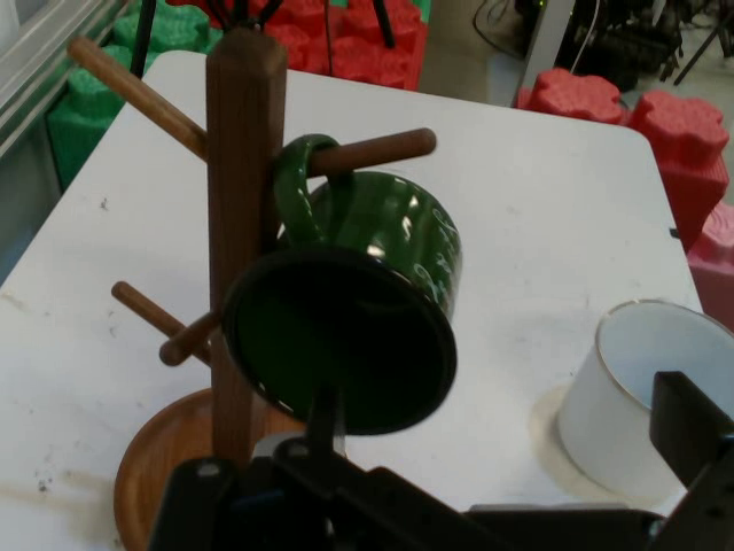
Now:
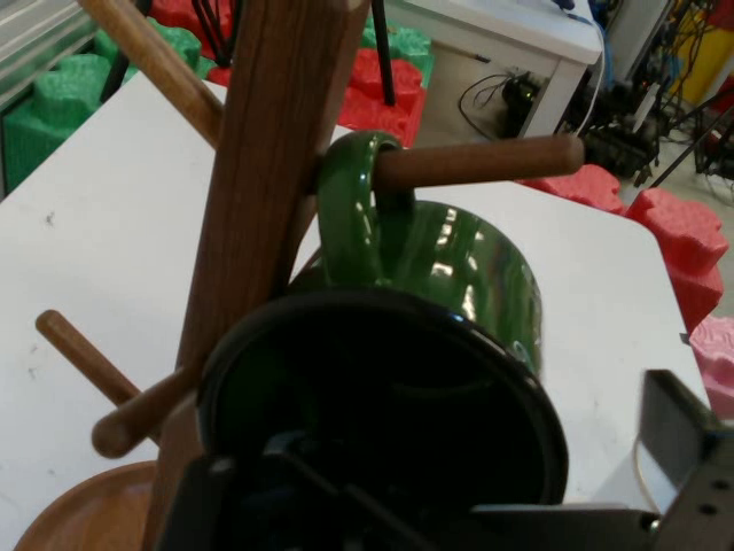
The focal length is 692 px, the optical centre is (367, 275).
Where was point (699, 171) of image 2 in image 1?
[727, 55]
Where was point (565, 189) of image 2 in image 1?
[565, 105]
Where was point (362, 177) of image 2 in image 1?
[301, 171]
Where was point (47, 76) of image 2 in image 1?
[78, 73]
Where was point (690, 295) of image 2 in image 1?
[697, 189]
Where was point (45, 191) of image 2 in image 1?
[95, 180]
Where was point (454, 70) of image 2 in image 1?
out of view
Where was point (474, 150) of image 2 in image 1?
[368, 147]
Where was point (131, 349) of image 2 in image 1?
[186, 303]
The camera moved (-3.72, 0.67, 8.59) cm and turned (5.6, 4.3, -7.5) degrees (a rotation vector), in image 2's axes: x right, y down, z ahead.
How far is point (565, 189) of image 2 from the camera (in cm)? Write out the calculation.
Same point in image 1: (565, 105)
Lens distortion: small
Without the rotation = (565, 105) rotated by (-5.6, -4.3, 7.5) degrees = (522, 200)
Parallax in x = 522 - 565 = -43 px
Pixels from centre = 522 - 367 = 155 px
Depth = (focal length * move right - pixels from centre * move ahead) / parallax = (692 * (-3.72) - 155 * 8.59) / (-43) = (-2574.24 - 1331.45) / (-43) = -3905.69 / (-43) = 90.8 cm
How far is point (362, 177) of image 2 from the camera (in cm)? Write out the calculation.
Same point in image 1: (301, 171)
Lens distortion: small
Without the rotation = (301, 171) rotated by (-5.6, -4.3, 7.5) degrees = (259, 227)
Parallax in x = 259 - 362 = -103 px
Pixels from centre = 259 - 367 = -108 px
Depth = (focal length * move right - pixels from centre * move ahead) / parallax = (692 * (-3.72) - (-108) * 8.59) / (-103) = (-2574.24 - (-927.72)) / (-103) = -1646.52 / (-103) = 16.0 cm
